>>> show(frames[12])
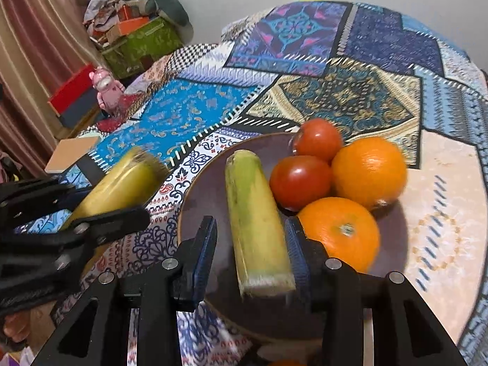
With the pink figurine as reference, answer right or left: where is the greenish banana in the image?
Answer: right
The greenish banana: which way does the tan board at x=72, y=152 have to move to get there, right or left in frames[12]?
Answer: right
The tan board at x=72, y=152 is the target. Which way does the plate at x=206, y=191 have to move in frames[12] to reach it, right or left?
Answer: left
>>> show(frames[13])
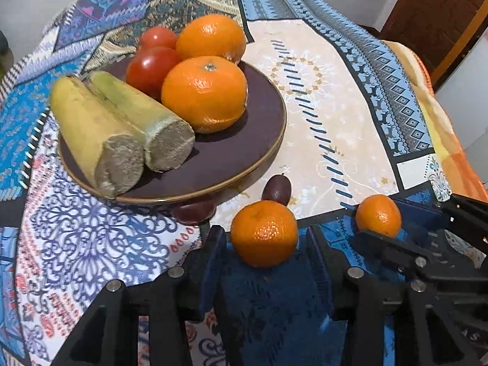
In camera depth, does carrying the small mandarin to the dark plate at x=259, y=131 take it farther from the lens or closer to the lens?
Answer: farther
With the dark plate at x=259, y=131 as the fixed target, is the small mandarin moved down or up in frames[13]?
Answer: up
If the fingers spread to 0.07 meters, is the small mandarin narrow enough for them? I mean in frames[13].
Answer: Yes
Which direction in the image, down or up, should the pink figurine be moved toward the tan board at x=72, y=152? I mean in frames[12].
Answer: down
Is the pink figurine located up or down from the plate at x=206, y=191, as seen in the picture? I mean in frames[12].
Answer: up
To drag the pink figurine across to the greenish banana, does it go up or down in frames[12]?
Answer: down
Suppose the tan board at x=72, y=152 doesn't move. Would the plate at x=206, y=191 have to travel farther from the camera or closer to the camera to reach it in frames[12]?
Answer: farther
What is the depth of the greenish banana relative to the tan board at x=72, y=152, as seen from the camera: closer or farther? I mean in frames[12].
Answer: closer
